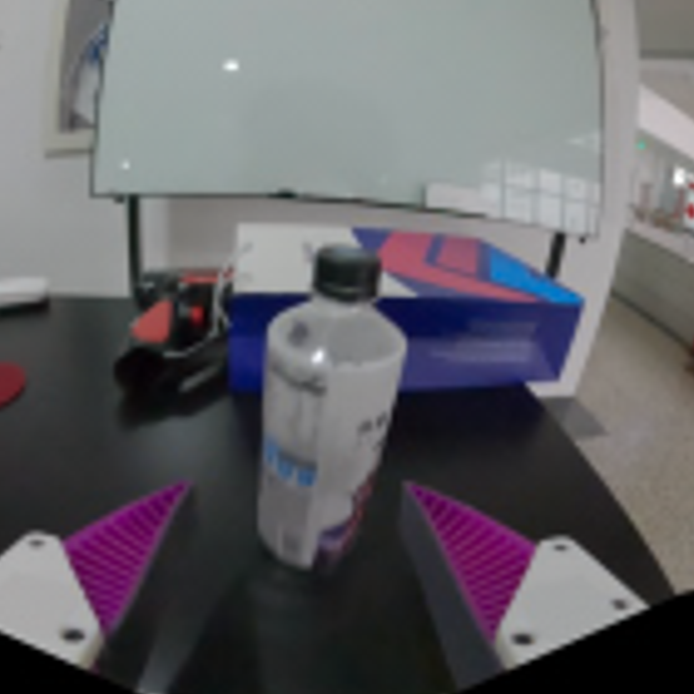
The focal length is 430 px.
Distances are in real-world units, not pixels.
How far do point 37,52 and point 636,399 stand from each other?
3327 millimetres

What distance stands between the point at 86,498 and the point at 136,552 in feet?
0.680

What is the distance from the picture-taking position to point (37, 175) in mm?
1050

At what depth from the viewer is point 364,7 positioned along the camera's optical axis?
699 mm

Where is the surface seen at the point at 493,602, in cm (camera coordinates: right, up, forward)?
(3.7, -6.1, 8.6)

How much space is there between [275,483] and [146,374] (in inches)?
9.99

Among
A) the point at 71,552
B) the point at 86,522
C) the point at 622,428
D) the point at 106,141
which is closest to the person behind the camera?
the point at 71,552

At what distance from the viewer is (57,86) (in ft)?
3.007

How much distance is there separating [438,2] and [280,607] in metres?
1.066

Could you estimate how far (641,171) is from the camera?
11.897 ft

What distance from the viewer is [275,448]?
21.2cm

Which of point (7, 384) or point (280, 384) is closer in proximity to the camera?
point (280, 384)

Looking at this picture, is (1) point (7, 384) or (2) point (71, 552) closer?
(2) point (71, 552)

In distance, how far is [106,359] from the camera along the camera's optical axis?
424 millimetres

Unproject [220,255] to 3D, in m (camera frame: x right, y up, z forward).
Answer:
(-0.384, 0.281, 1.271)

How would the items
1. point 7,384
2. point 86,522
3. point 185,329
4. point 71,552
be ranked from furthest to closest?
point 185,329 → point 7,384 → point 86,522 → point 71,552

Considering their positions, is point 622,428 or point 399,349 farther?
point 622,428

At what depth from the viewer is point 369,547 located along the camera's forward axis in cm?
27.2

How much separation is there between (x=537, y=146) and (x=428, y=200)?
0.334m

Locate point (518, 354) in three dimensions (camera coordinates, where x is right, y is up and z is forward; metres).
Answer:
(0.199, -0.010, 0.477)

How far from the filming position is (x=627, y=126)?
123.6 cm

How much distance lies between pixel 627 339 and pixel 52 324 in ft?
12.545

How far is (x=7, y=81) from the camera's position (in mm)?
862
